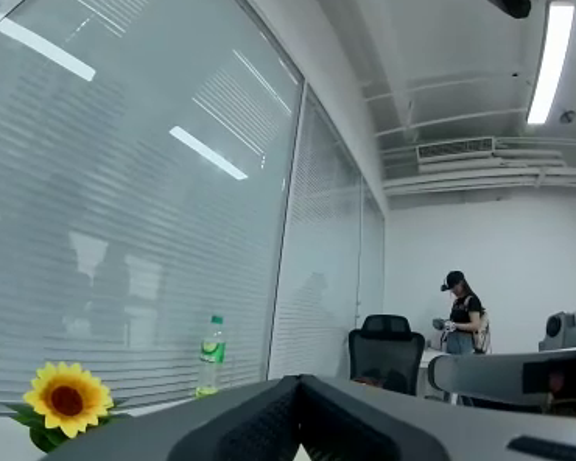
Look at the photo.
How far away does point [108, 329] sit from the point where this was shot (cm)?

It's about 41.0 cm away.

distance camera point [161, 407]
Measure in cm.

43.6 cm, roughly.

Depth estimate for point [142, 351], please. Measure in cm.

It's about 46.6 cm away.

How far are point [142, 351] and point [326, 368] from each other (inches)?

About 42.8 in.

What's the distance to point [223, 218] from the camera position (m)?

I'd say 0.737 m.

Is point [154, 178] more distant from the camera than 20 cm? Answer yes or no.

yes

